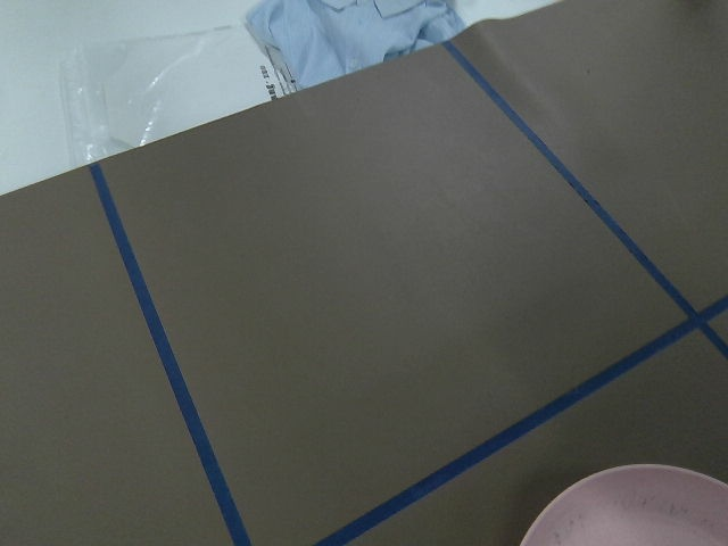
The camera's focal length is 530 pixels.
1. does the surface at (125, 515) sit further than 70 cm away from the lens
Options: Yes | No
No
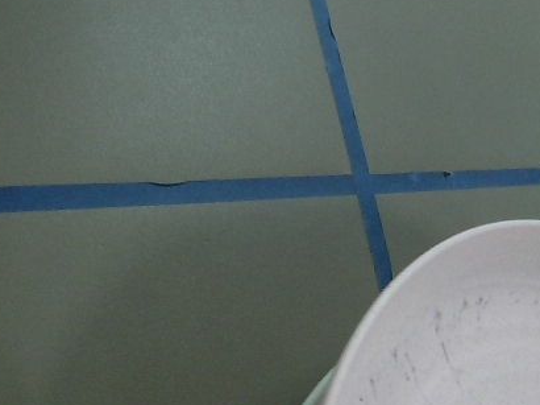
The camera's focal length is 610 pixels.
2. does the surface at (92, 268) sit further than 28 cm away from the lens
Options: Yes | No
No
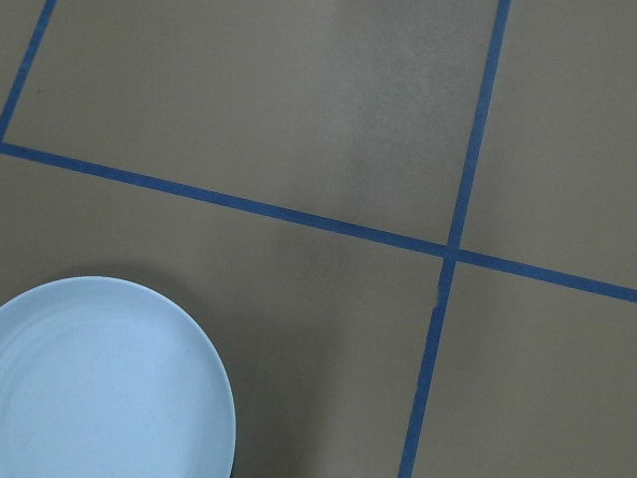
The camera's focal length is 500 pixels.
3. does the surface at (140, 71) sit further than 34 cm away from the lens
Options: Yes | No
Yes
